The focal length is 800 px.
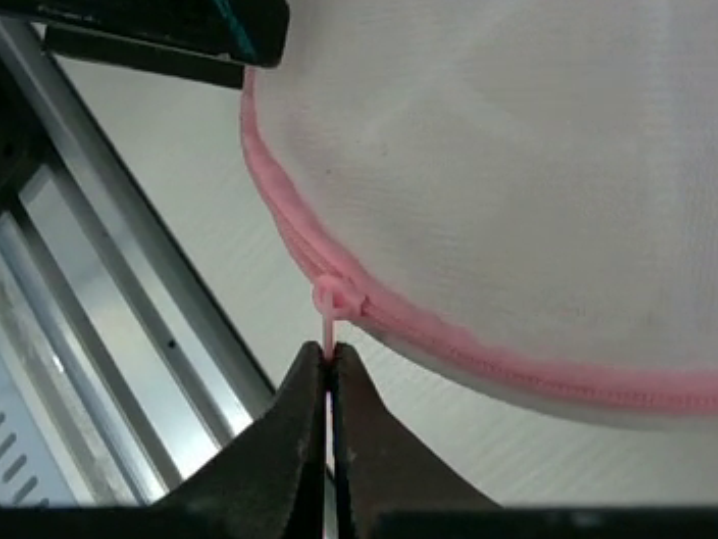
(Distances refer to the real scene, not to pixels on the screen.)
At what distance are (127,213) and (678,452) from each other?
0.731 feet

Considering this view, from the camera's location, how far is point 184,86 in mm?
317

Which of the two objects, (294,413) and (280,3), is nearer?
(294,413)

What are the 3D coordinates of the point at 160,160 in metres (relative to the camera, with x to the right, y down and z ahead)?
(-0.081, -0.044, 0.320)

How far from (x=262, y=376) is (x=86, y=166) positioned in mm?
123

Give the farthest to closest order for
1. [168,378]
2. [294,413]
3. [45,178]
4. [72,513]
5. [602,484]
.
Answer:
[45,178] > [168,378] > [602,484] > [294,413] > [72,513]

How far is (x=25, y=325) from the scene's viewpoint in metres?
0.345

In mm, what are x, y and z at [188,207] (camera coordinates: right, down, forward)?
(-67, -24, 310)

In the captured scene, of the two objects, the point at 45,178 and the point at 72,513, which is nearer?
the point at 72,513

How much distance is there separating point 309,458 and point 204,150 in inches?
9.16

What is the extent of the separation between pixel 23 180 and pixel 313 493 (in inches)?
12.23

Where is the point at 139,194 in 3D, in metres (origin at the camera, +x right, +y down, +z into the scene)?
(-0.093, -0.032, 0.335)

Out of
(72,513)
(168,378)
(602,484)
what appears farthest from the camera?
(168,378)

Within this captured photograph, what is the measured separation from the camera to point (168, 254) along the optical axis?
319mm

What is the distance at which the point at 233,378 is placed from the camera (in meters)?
0.297

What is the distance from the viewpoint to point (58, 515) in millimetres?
34

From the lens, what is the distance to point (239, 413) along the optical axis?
0.959 feet

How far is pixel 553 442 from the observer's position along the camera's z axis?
0.792 ft

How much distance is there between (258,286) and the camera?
11.51 inches

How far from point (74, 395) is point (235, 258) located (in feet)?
0.316

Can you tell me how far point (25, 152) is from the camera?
0.341m

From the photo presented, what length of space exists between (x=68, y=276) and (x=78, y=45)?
0.129 metres
